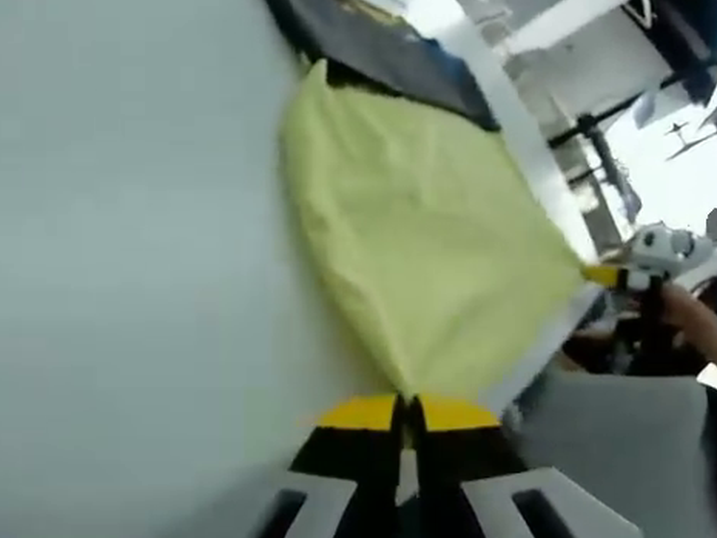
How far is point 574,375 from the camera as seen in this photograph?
263 mm

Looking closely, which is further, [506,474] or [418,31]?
[418,31]

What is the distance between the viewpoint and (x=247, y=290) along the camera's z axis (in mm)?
133

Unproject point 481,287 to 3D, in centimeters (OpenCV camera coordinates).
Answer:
(9.1, 1.4, 23.0)

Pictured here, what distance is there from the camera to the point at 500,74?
2.101 feet

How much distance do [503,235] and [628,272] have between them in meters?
0.21

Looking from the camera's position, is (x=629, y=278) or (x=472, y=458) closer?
(x=472, y=458)

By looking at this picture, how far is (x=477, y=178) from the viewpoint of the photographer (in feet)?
0.98

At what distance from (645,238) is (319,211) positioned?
459 millimetres

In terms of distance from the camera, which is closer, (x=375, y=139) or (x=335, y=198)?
(x=335, y=198)

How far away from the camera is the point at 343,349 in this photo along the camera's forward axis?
0.15 meters

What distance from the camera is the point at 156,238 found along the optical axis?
4.48 inches

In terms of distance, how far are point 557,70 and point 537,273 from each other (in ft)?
15.56

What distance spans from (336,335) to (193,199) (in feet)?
0.29

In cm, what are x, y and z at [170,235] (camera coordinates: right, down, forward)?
(-7.8, -1.3, 11.8)

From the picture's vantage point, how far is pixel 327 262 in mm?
155

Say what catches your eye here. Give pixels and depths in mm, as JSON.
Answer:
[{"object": "yellow-green cloth", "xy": [415, 256], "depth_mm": 200}]

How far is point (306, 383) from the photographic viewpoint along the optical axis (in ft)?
0.44
